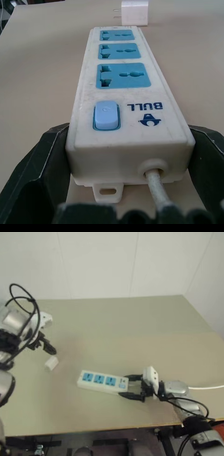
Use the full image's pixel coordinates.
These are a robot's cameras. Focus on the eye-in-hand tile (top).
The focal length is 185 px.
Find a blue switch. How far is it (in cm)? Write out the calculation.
Location: (105, 116)
Opposite edges: (94, 115), (119, 115)
Apparent size = 119 - 94 = 25 px
Actual size ≈ 1.2 cm
Depth = focal length · actual size / apparent size = 185 · 1.2 / 25 = 8.9 cm
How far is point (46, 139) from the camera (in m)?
0.074
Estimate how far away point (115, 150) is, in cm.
7.6
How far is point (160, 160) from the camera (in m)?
0.079
